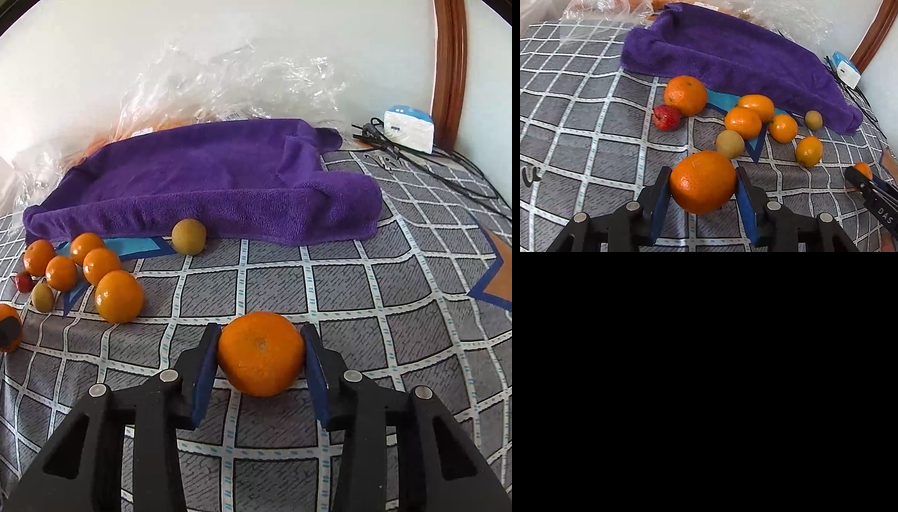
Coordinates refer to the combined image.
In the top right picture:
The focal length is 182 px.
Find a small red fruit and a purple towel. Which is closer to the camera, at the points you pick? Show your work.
Small red fruit: pixel (666, 117), depth ≈ 15.0 cm
Purple towel: pixel (735, 53), depth ≈ 27.9 cm
Comparison: 15.0 < 27.9
Closer: small red fruit
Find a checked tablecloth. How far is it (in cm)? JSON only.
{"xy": [573, 127], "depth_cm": 13.3}
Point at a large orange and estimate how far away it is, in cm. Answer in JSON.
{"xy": [703, 181], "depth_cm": 9.6}
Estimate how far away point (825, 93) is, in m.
0.289
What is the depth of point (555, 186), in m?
0.098
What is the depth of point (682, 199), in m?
0.096
